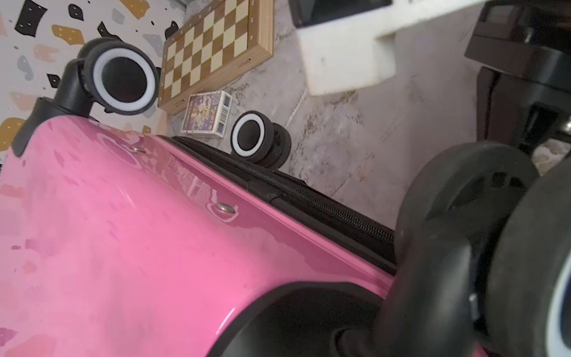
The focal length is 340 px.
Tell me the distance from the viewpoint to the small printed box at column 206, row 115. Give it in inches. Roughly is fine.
approximately 20 in
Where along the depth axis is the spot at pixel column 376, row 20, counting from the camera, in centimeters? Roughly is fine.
approximately 10 cm
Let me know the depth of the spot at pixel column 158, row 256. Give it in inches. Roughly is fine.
approximately 5 in
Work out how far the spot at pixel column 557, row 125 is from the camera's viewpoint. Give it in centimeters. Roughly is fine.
approximately 10 cm
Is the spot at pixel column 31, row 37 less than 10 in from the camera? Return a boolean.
false
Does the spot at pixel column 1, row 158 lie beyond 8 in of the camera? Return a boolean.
true
